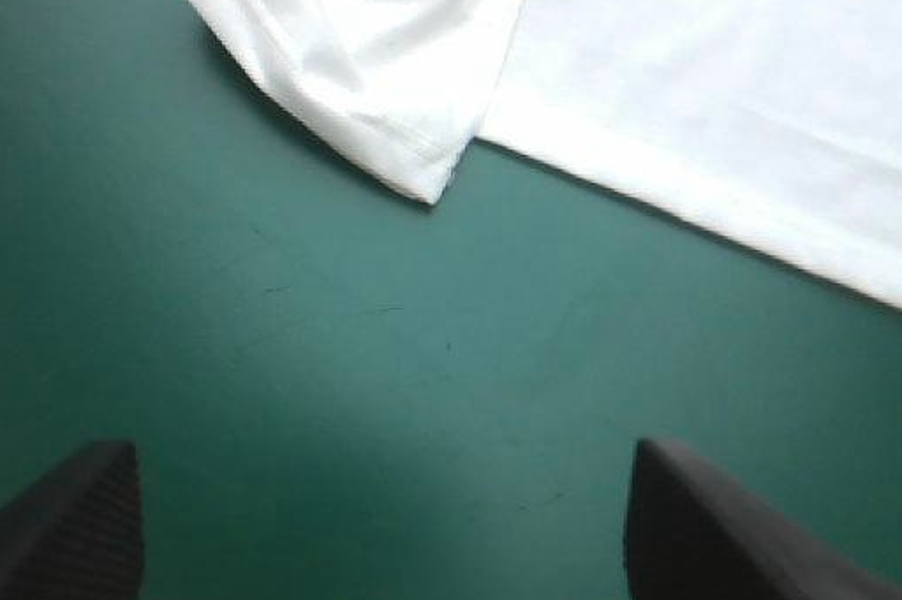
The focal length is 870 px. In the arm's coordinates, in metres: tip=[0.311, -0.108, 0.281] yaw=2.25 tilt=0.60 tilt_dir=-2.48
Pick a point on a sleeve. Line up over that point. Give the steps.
Sleeve: pixel (354, 51)
Where the gripper would land: (384, 486)
Gap right in the image ≈ -0.006 m
Gap up in the image ≈ 0.157 m
Image right, in the arm's axes = (cos(yaw), sin(yaw)) = (cos(2.25), sin(2.25)) = (-0.628, 0.778)
Image up, in the arm's axes = (-sin(yaw), cos(yaw)) = (-0.778, -0.628)
Move = gap right × image right + gap up × image up = -0.006 × (-0.628, 0.778) + 0.157 × (-0.778, -0.628) = (-0.118, -0.103) m
New position = tip + move = (0.311, -0.108) + (-0.118, -0.103) = (0.193, -0.211) m
Length of the move = √((-0.118)² + (-0.103)²) = 0.157 m
Lined up to begin with (within 0.02 m)? 0.157 ≥ 0.02, so no
